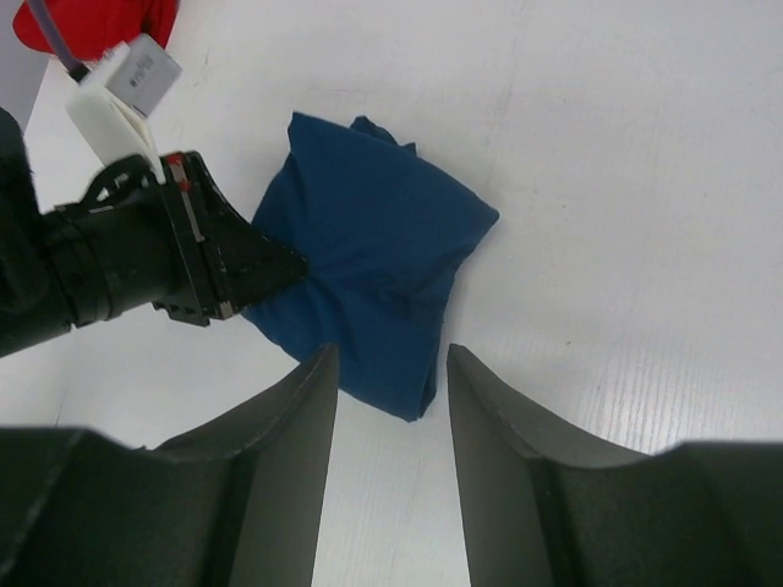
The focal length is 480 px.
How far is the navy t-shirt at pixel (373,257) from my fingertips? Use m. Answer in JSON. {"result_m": 0.199}
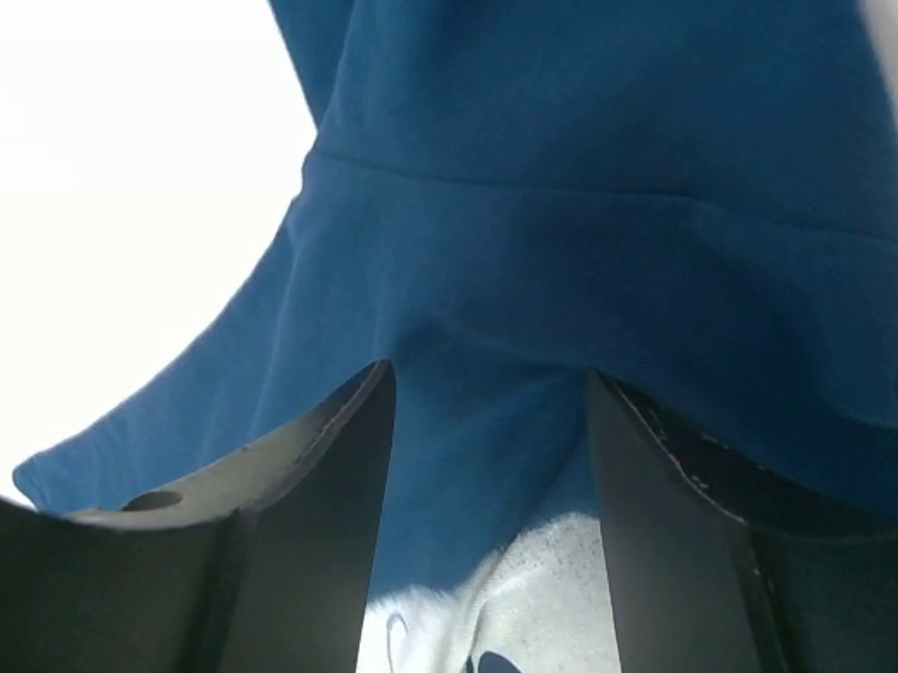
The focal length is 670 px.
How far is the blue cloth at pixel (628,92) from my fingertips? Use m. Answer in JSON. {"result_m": 0.068}
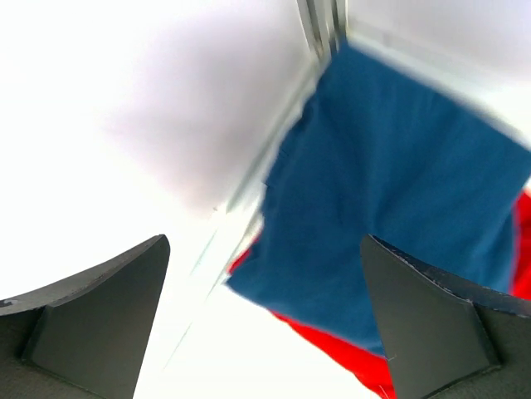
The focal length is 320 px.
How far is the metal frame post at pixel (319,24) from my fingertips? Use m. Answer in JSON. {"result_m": 0.246}
